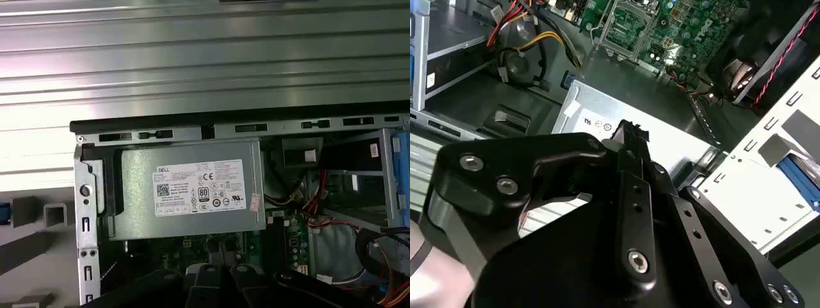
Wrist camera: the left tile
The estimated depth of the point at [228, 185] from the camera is 21.5 centimeters.
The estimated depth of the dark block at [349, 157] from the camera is 27.3 centimeters.
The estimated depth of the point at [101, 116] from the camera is 37.6 centimeters.
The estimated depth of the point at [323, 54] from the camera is 38.7 centimeters.
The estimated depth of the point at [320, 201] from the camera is 32.2 centimeters.
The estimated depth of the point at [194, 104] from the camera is 38.0 centimeters.
